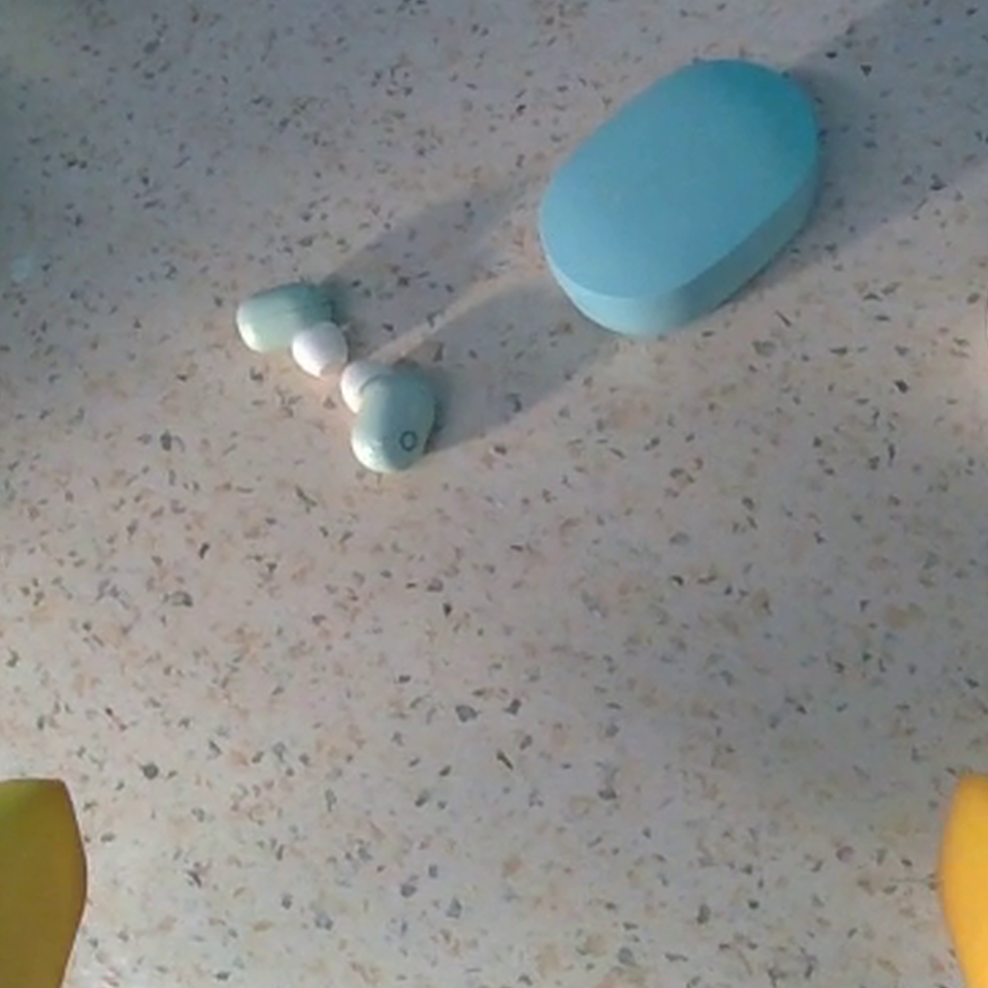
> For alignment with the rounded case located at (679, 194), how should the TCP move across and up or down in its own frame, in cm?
Go 3.4 centimetres right and 2.4 centimetres up.
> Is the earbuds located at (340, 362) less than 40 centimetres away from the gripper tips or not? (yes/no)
Yes
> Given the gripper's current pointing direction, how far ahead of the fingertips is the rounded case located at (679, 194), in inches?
5.4 inches more.
